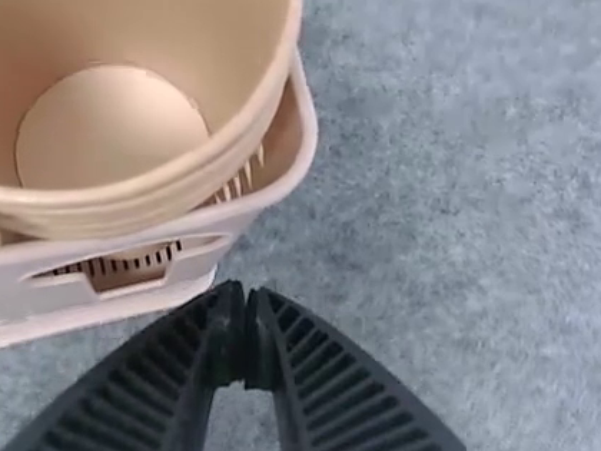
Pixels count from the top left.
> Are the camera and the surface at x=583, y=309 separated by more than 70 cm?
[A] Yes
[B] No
B
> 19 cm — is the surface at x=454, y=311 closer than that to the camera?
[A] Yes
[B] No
B
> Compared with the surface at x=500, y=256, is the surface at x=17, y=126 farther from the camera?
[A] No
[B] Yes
A
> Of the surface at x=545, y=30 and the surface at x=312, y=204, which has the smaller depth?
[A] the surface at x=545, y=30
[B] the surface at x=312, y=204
B
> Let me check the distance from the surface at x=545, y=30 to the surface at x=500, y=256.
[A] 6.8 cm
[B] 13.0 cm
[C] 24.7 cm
B
